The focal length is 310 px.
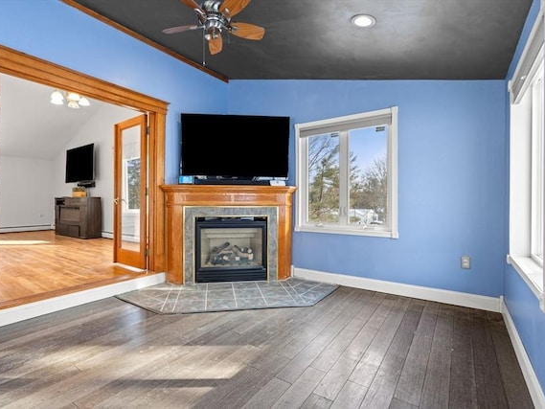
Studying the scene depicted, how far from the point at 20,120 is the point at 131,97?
554 cm

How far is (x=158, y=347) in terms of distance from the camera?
2.06m

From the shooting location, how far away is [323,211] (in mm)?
3916

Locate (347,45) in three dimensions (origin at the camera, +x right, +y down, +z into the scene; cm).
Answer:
(68, -146, 287)

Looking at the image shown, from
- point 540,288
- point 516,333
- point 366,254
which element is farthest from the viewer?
point 366,254

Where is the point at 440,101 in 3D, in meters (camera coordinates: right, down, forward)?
(1.69, -1.04, 3.19)

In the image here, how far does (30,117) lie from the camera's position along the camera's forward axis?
6.78 m

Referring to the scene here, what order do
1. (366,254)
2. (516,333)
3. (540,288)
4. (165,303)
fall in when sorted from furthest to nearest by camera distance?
(366,254) → (165,303) → (516,333) → (540,288)

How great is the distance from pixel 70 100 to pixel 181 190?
11.4 feet

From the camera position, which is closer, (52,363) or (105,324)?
(52,363)

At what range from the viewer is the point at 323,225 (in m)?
3.88

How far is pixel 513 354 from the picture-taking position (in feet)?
6.87

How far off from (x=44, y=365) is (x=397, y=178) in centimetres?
334

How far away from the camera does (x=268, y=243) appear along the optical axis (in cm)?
375

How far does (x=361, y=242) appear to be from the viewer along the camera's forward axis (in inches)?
141

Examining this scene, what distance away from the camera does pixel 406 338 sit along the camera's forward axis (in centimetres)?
230

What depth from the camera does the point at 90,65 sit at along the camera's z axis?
277cm

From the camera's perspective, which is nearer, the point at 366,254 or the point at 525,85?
the point at 525,85

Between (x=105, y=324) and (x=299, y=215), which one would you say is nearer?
(x=105, y=324)

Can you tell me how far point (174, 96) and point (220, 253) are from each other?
1.96 metres

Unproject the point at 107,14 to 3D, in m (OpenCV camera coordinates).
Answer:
(-1.50, -1.73, 2.78)

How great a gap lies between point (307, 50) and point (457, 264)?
2.56 meters

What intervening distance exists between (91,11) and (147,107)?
3.11 ft
